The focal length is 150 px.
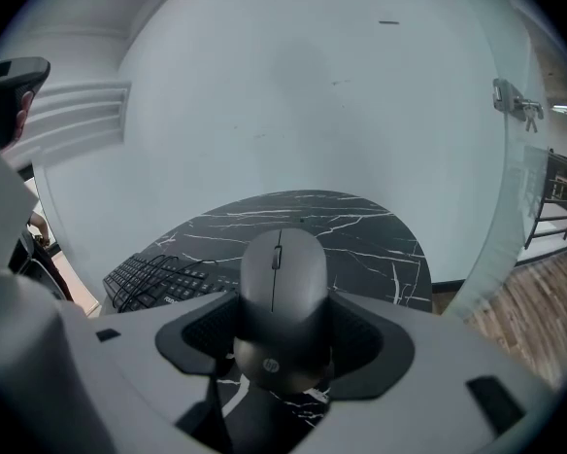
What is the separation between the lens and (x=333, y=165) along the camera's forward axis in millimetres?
563

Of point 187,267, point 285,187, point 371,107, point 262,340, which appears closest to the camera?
point 262,340

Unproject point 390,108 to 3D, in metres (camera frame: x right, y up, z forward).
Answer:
(0.403, 0.433, 0.381)

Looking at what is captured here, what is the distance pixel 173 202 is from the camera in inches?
41.01

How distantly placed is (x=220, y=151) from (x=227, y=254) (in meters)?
0.638

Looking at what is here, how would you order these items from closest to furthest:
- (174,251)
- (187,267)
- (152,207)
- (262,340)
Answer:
(262,340) → (187,267) → (174,251) → (152,207)

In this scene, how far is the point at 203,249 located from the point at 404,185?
0.752 m

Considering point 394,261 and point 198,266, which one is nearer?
point 394,261

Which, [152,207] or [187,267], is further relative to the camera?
[152,207]

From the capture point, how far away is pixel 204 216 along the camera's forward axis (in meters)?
0.605

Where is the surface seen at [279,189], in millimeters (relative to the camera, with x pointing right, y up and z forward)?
(-20, 181, 689)

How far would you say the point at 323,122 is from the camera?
49.3cm

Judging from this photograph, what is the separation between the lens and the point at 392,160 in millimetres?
474

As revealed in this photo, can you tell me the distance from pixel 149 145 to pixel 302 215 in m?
1.368

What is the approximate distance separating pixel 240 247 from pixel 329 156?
495 millimetres

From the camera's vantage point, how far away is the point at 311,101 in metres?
0.464

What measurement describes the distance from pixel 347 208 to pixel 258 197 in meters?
0.418

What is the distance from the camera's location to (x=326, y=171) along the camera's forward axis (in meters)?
0.583

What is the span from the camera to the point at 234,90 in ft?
1.673

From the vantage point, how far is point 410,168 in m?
0.461

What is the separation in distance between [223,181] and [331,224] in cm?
67.9

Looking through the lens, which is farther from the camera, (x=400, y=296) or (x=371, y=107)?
(x=371, y=107)

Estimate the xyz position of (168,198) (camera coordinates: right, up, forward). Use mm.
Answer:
(-976, 232, 1042)
